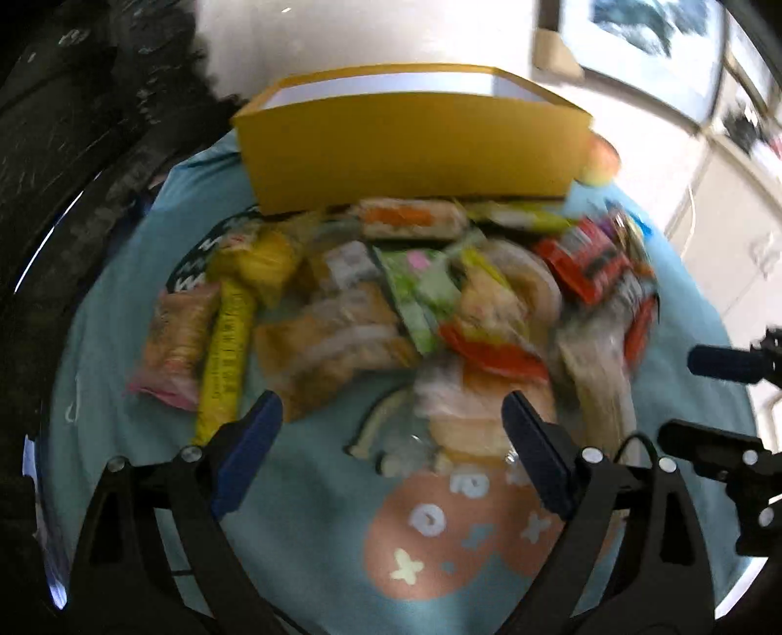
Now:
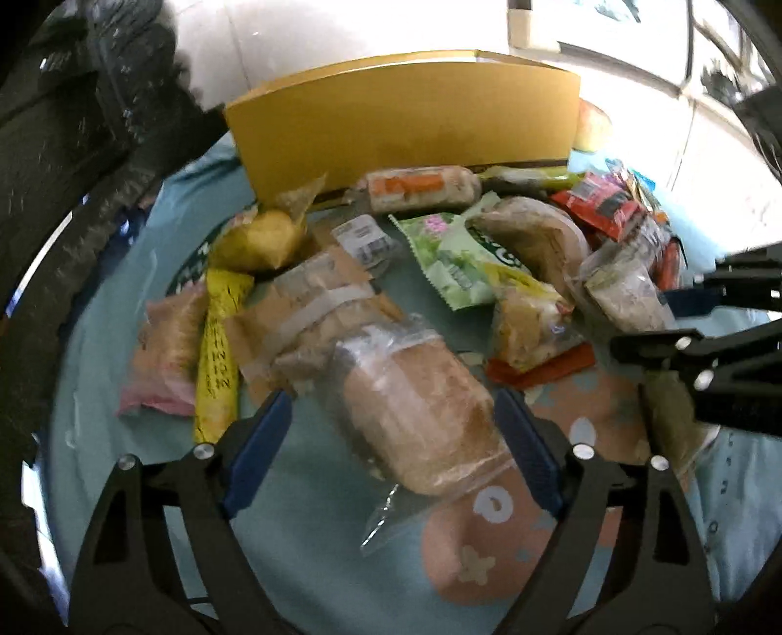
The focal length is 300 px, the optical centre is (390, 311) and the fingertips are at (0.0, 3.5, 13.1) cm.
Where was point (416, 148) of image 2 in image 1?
[413, 176]
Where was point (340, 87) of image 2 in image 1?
[347, 110]
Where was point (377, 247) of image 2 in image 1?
[363, 278]
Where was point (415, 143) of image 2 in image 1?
[412, 171]
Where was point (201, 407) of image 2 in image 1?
[207, 407]
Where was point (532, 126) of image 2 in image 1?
[533, 164]
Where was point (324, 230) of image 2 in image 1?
[316, 252]
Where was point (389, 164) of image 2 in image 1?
[384, 192]
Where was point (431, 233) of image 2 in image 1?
[413, 270]
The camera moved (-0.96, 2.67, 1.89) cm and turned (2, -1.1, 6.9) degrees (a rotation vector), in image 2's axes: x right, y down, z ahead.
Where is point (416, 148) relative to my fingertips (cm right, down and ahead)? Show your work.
Match in image 1: (413, 176)
Lens distortion: too large to triangulate
Estimated depth ≈ 23.0 cm
Right of the camera ≈ 2.2 cm
Down from the camera ≈ -13.9 cm
From the fingertips = (right, down, depth) - fingertips = (2.2, -13.9, 23.0) - (0.0, 3.5, 13.1) = (2.2, -17.4, 9.9) cm
Between the fingers? no
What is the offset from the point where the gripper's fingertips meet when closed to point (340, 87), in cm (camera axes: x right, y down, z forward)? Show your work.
Match in image 1: (347, 110)
Lens distortion: too large to triangulate
Estimated depth ≈ 17.6 cm
Right of the camera ≈ -3.8 cm
Down from the camera ≈ -16.7 cm
From the fingertips = (right, down, depth) - fingertips = (-3.8, -16.7, 17.6) - (0.0, 3.5, 13.1) = (-3.8, -20.2, 4.5) cm
Between the fingers? no
